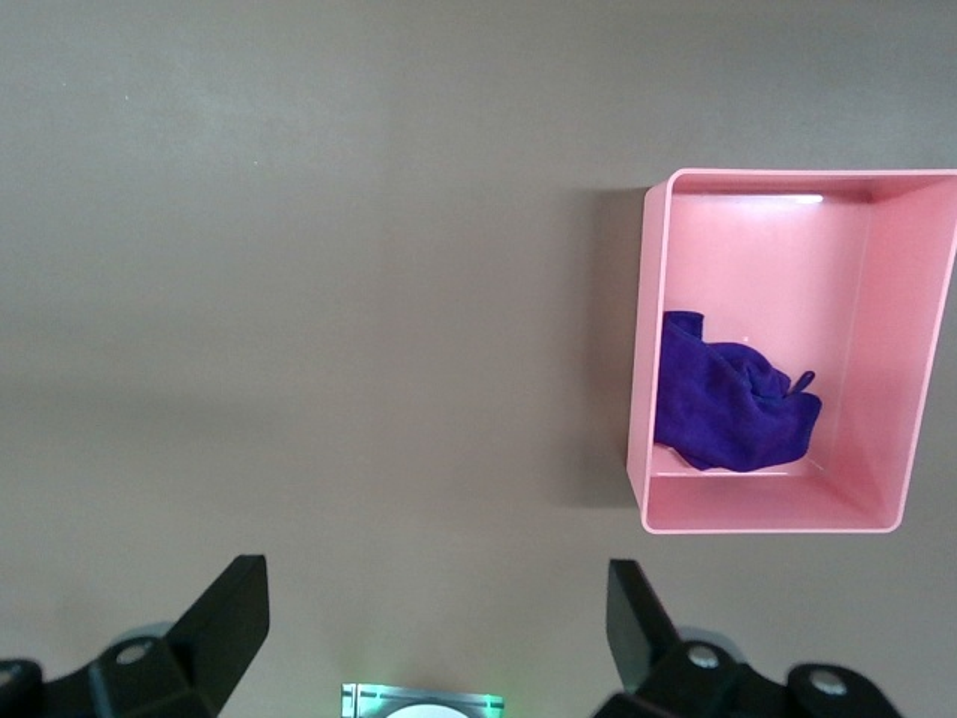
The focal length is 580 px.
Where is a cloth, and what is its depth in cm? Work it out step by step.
Pixel: (733, 412)
Edges: (734, 469), (743, 346)
Size in the image = √((743 − 734)² + (469 − 346)²) = 123 px
Physical size ≈ 12.8 cm
Distance = focal length × physical size ÷ size in the image = 580 × 12.8 ÷ 123 = 60.4 cm
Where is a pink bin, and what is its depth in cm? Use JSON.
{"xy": [818, 269], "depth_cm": 57.2}
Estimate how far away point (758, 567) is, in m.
0.656
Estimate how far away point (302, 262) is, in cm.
57.1
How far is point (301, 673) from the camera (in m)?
0.694
